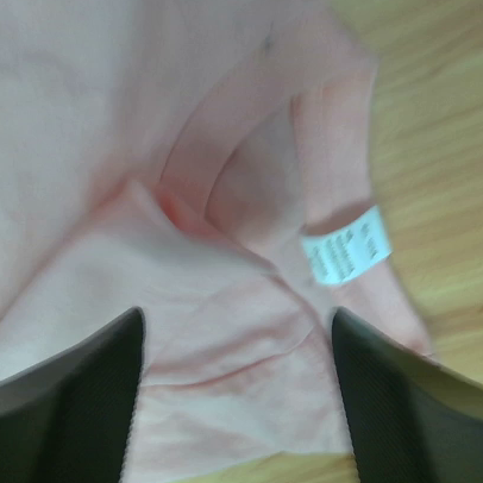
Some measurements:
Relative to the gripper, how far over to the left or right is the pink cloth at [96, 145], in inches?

2.0 in to the left

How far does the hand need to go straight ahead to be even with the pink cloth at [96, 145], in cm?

Around 5.8 cm

